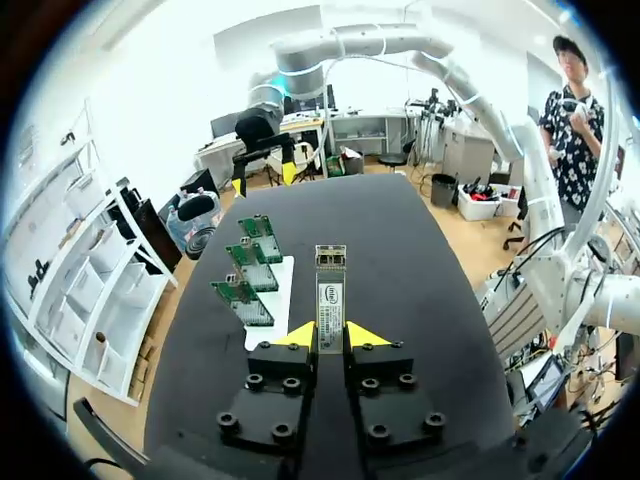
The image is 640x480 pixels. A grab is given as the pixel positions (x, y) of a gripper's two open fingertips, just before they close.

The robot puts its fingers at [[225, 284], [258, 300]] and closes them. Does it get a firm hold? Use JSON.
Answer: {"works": false, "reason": "slips"}

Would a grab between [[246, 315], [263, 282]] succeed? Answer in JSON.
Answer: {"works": false, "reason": "slips"}

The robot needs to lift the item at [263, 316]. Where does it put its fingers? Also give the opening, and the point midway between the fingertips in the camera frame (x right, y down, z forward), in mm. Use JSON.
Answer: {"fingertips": [[213, 292], [260, 287]], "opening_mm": 80, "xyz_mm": [-135, 66, 276]}

